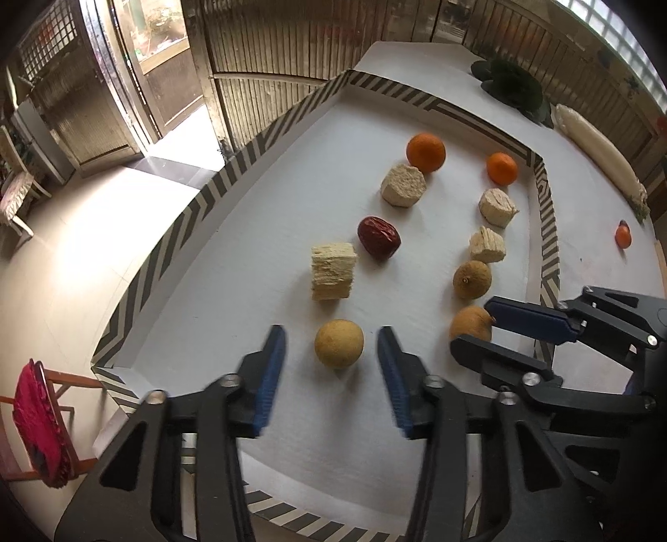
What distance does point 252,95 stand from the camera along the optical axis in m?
0.75

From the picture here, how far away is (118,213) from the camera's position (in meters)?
1.09

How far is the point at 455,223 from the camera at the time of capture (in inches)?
6.75

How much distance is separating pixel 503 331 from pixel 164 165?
1.73 m

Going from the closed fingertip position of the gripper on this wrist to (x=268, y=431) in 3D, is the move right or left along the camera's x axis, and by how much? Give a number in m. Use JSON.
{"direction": "left", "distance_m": 0.033}

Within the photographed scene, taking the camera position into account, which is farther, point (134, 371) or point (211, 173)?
point (211, 173)

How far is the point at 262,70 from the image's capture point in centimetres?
64.1

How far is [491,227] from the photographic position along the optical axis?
0.17 metres

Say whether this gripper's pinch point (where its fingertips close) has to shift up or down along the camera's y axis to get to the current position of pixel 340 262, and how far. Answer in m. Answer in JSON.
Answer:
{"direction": "up", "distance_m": 0.040}

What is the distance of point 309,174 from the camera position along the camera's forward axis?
0.597 feet

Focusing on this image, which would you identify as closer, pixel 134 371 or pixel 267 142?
pixel 134 371

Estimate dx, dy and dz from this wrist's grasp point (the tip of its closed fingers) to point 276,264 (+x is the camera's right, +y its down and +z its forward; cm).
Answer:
(-3.2, -3.9, 2.1)

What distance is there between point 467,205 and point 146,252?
1290 millimetres

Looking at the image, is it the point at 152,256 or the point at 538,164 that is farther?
the point at 538,164

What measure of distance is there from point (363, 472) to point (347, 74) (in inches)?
12.94

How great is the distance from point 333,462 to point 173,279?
14.0cm

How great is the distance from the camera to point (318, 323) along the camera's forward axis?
14.0 cm

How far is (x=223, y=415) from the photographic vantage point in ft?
0.20

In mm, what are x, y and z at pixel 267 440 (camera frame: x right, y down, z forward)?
(-33, 89, 113)

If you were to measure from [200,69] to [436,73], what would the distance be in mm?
888

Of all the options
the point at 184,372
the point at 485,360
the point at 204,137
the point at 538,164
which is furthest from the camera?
the point at 204,137

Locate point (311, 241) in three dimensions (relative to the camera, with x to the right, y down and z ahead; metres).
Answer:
(-0.012, -0.020, 0.159)

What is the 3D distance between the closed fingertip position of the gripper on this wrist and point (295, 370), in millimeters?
25

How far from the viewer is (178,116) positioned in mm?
1375

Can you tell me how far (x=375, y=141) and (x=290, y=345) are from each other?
0.18 meters

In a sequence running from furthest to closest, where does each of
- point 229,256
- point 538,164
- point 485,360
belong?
point 538,164
point 229,256
point 485,360

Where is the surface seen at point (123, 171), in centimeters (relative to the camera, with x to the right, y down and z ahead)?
(-142.0, -69.5, 123.6)
